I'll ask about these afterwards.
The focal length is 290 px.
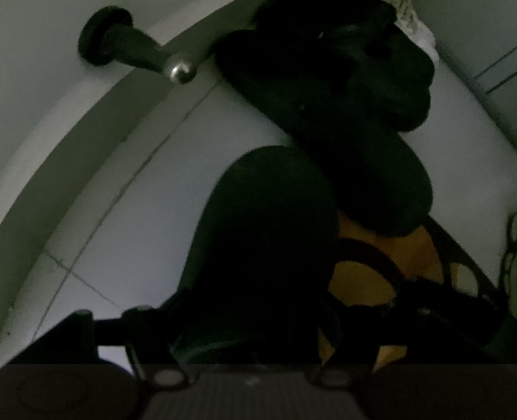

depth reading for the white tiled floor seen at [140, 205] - 234 millimetres
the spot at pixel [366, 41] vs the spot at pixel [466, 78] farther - the spot at pixel [466, 78]
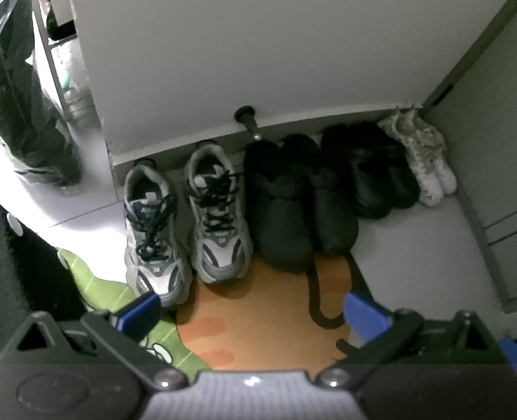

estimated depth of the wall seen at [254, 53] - 396 millimetres
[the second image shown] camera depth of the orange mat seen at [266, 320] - 481 millimetres
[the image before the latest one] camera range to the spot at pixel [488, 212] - 371 millimetres
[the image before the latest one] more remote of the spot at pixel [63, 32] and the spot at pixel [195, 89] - the spot at pixel [195, 89]
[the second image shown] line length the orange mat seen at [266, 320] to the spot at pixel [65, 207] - 447 millimetres
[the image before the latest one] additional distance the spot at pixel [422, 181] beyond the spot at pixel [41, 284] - 71 millimetres
